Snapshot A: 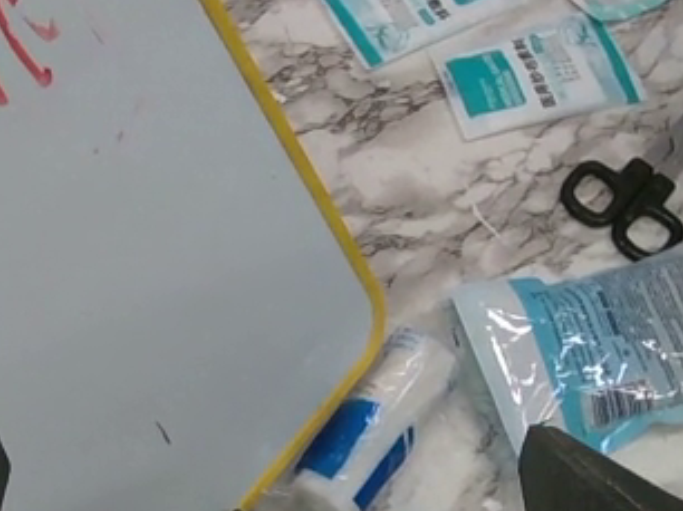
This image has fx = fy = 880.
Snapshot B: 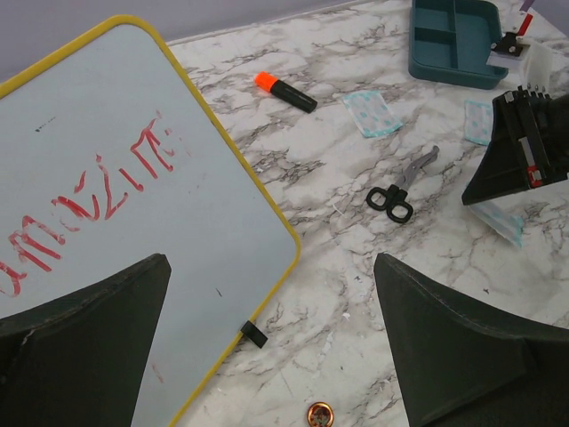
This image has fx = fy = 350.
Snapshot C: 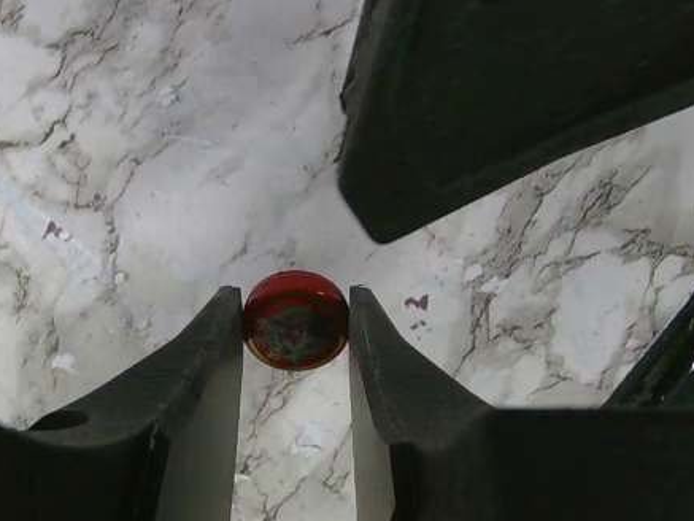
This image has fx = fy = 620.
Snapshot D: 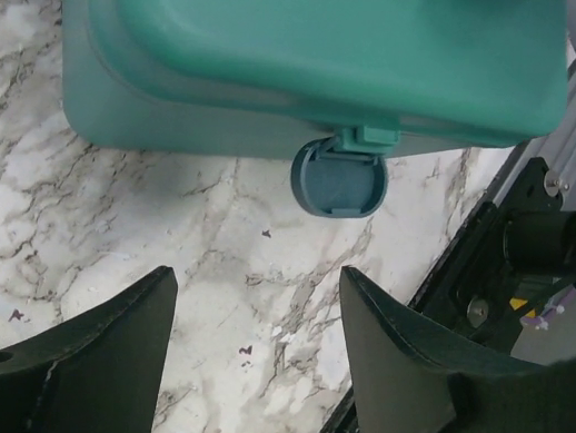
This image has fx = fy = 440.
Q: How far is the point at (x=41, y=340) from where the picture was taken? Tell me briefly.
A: Roughly 3.3 inches from the viewpoint.
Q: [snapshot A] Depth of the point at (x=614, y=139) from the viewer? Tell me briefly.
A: Its depth is about 17.8 inches.
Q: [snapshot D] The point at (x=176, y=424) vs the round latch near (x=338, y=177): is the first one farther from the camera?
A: yep
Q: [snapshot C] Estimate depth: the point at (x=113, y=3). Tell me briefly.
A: Maybe 8.3 inches.
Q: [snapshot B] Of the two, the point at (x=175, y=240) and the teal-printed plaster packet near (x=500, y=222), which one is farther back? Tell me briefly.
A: The teal-printed plaster packet near (x=500, y=222) is the more distant one.
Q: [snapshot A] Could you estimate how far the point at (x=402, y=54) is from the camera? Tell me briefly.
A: I'd estimate 18.1 inches.
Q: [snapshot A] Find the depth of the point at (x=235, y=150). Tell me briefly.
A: Estimated at 11.6 inches.
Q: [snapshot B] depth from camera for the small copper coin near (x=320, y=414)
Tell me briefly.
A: Depth: 13.4 inches.
